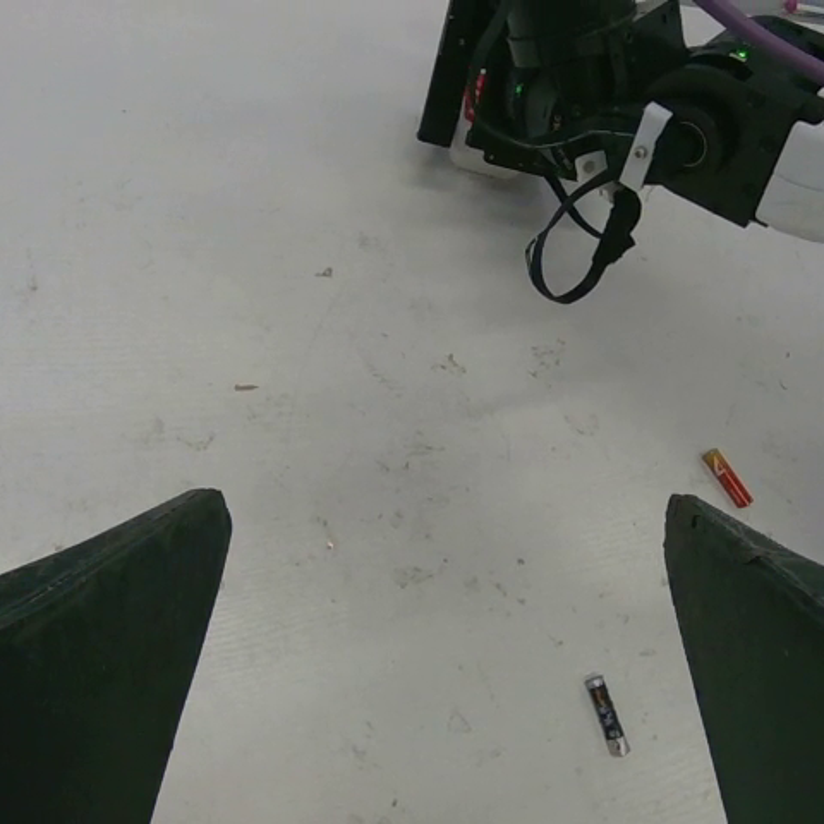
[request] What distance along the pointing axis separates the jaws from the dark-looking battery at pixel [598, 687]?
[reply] About 0.066m.
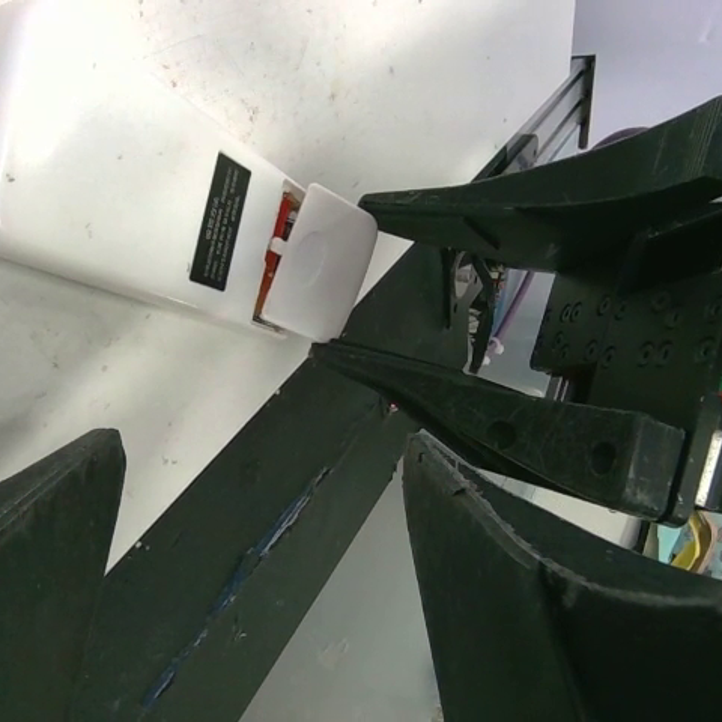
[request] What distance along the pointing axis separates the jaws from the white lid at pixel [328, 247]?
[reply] About 0.090m.
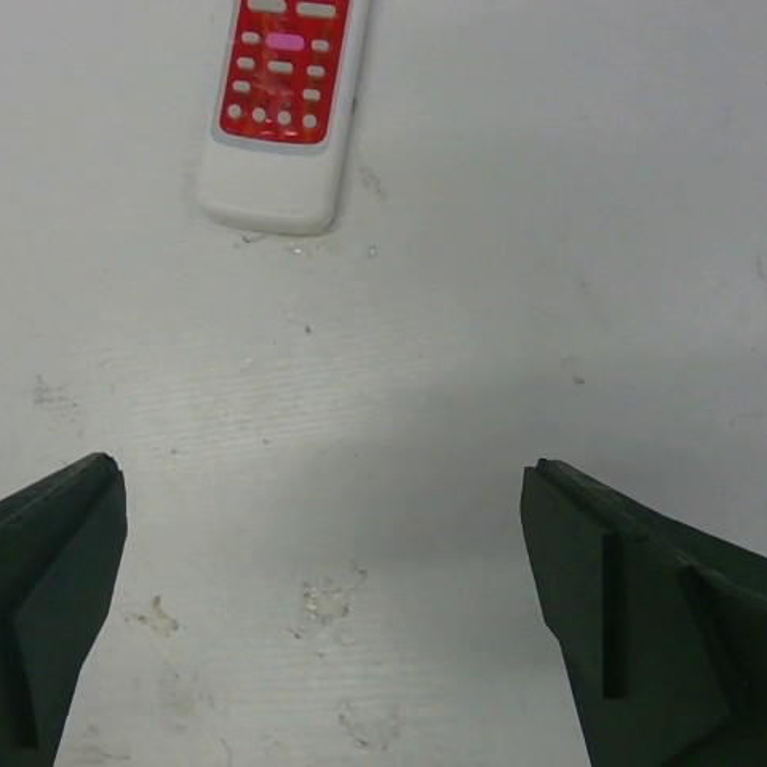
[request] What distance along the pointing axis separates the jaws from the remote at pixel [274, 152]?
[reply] About 0.151m.
